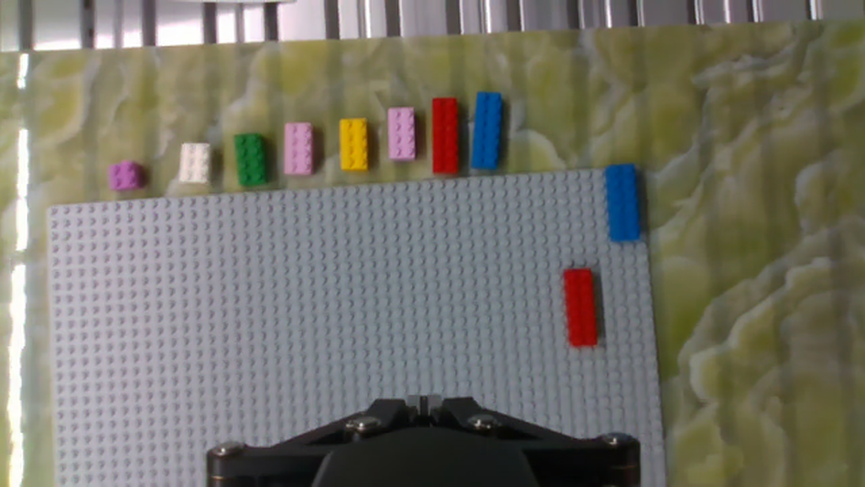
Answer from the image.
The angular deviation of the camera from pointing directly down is 3 deg.
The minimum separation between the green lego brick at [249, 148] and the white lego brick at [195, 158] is 1.7 centimetres.
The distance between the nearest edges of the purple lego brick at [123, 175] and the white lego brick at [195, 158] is 2.6 centimetres.
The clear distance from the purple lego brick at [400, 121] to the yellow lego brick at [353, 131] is 1.4 centimetres.
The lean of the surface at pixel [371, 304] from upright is 88 deg.
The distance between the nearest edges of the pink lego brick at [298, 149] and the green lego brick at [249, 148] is 1.2 centimetres.
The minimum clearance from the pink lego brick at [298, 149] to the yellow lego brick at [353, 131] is 1.9 centimetres.
